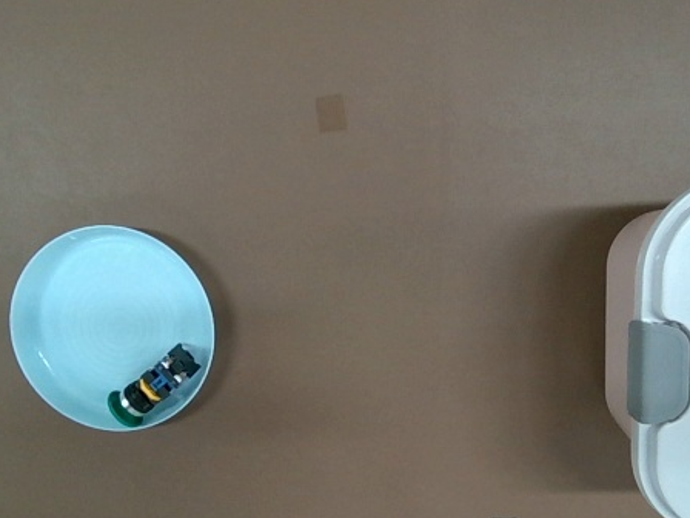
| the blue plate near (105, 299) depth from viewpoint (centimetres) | 54.0 |
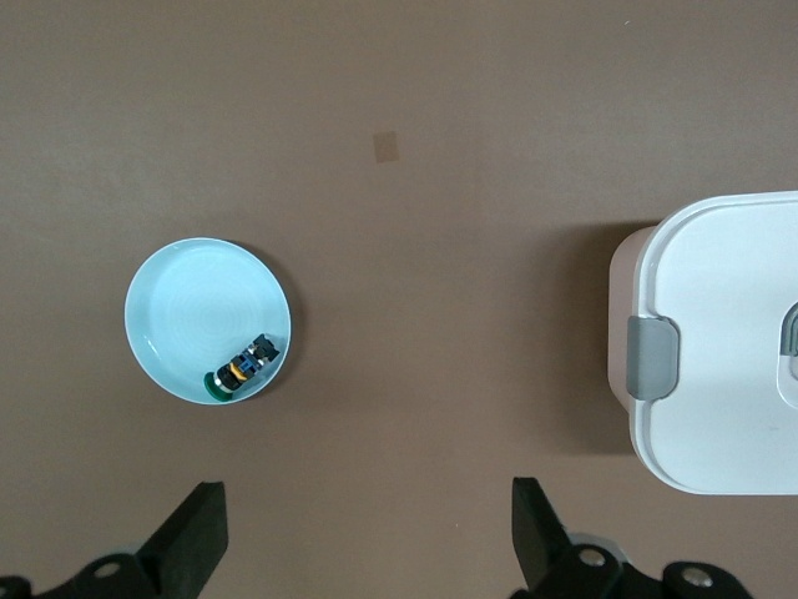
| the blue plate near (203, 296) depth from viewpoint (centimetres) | 53.8 |
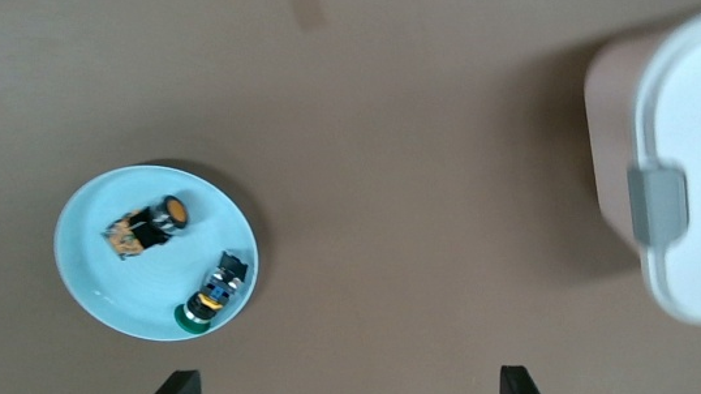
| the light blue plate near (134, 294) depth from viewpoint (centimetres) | 51.3 |
